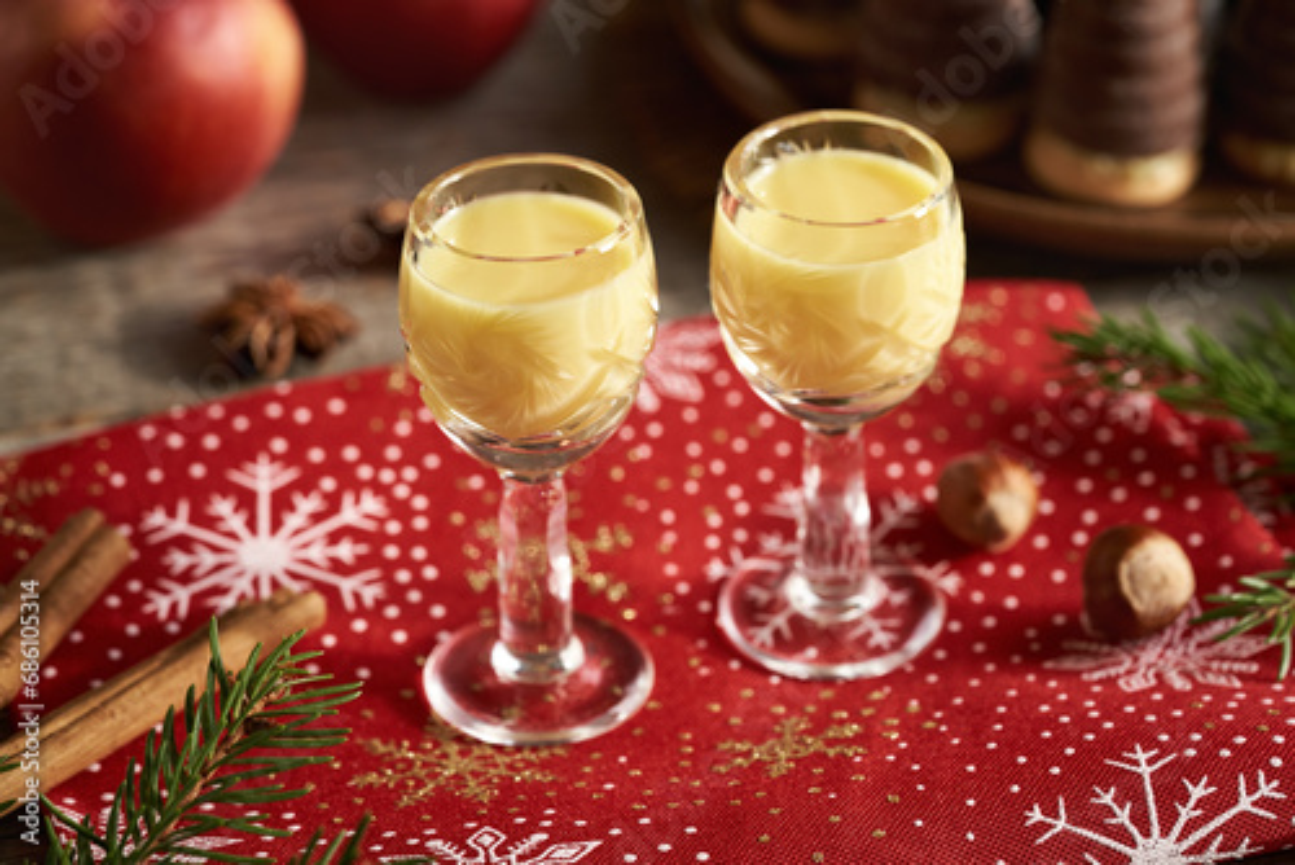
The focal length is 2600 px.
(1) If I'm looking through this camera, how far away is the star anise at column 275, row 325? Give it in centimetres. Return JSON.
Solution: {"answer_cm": 50.8}
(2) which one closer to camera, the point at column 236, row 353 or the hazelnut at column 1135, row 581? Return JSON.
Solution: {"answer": "hazelnut at column 1135, row 581"}
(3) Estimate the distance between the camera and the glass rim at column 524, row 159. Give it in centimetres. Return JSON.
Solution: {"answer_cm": 40.0}
